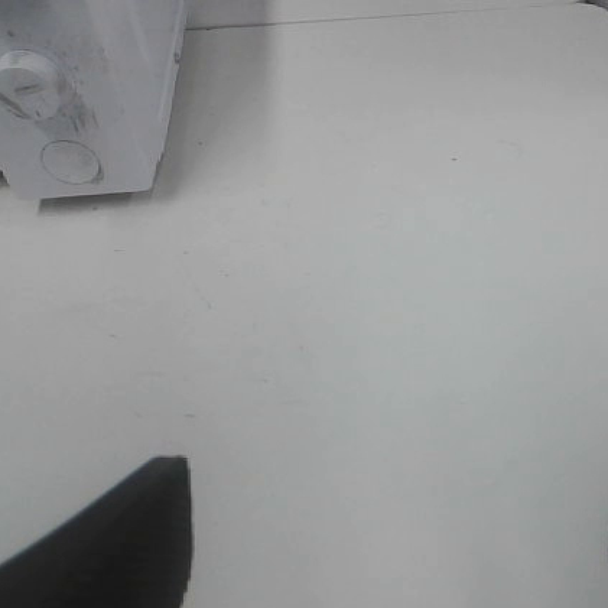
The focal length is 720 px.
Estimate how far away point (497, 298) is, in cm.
45.8
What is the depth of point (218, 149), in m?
0.562
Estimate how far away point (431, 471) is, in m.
0.381
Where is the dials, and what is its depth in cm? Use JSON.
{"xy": [28, 80], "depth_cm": 41.5}
